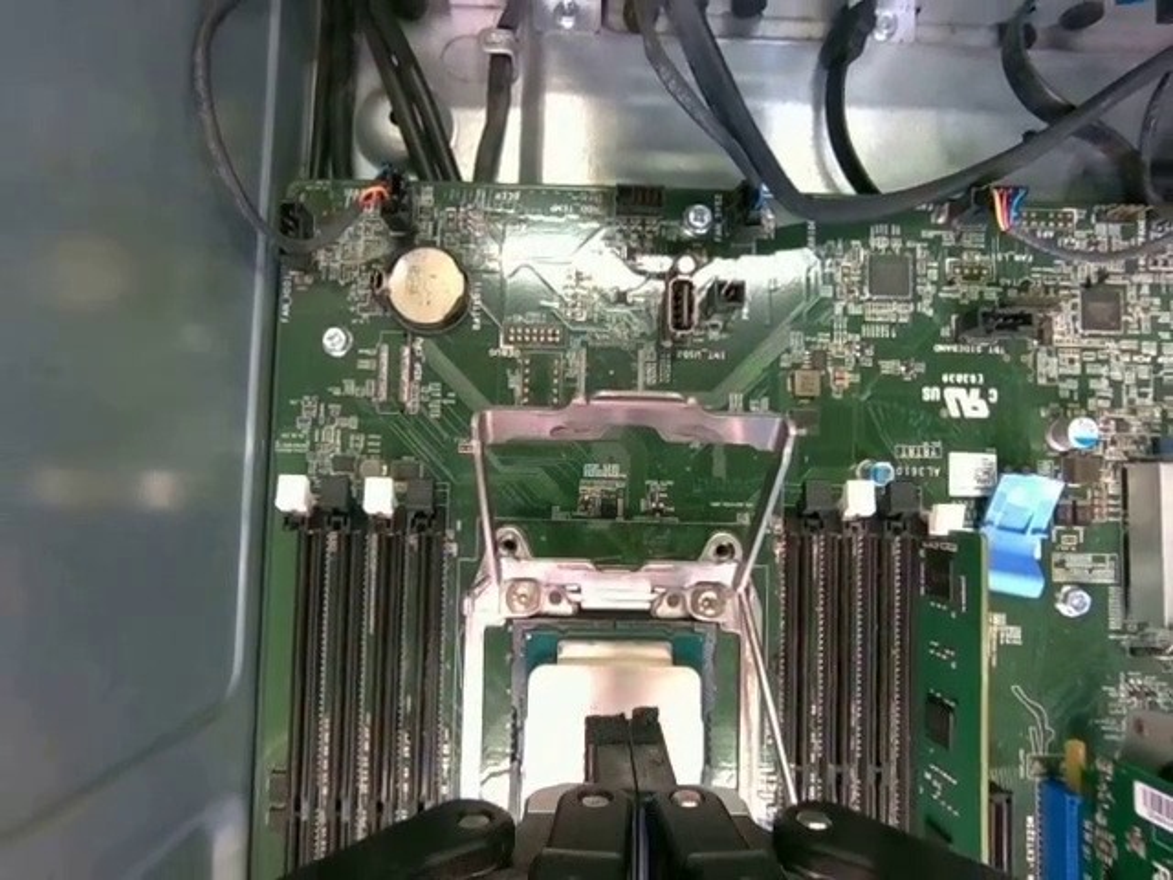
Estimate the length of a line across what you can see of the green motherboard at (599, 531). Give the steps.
Real size ≈ 22.3 cm
Edges: (270, 531), (1126, 531)
Size in pixels = 1126 - 270 = 856 px
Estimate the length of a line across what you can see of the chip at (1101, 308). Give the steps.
Real size ≈ 1.3 cm
Edges: (1101, 285), (1101, 332)
Size in pixels = 332 - 285 = 47 px
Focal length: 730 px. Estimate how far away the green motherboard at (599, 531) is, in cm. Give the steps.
Distance = focal length · real size / size in pixels = 730 · 22.3 / 856 = 19.0 cm
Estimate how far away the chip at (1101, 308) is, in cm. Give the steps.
Distance = focal length · real size / size in pixels = 730 · 1.3 / 47 = 20.2 cm
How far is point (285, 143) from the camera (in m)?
0.194
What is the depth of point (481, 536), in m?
0.187
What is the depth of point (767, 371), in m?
0.192
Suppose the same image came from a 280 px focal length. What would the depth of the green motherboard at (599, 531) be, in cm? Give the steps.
Distance = focal length · real size / size in pixels = 280 · 22.3 / 856 = 7.3 cm
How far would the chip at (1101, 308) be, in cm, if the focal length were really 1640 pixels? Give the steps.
Distance = focal length · real size / size in pixels = 1640 · 1.3 / 47 = 45.4 cm
